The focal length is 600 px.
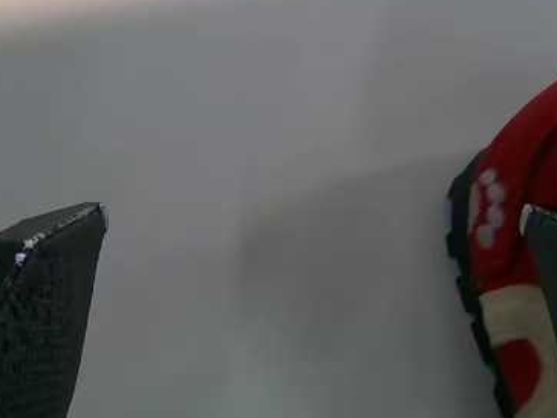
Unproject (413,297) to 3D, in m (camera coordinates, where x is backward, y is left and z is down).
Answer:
(-0.123, -0.027, 0.018)

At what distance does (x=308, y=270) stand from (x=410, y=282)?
0.069 ft

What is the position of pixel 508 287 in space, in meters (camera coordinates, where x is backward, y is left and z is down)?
(-0.110, -0.041, 0.014)

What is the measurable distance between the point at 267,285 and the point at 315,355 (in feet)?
0.05

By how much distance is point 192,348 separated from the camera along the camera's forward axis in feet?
0.37

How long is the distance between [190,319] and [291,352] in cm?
2.0

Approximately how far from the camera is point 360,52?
0.14m

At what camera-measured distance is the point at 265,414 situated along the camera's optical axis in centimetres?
11.0

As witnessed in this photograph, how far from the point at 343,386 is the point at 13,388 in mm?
66

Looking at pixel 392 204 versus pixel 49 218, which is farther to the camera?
pixel 392 204

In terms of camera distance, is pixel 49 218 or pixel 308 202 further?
pixel 308 202

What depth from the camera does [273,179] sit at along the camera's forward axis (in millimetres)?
127

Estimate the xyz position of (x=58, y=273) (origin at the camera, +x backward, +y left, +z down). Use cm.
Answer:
(-7.8, 2.9, 0.8)

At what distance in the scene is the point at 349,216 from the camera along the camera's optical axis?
0.417ft

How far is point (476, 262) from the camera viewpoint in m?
0.12

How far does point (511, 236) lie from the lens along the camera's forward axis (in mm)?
108

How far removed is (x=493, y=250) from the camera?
11.2 cm

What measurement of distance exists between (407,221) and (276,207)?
28mm

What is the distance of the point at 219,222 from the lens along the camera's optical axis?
0.12 metres

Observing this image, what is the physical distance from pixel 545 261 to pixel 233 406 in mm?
59
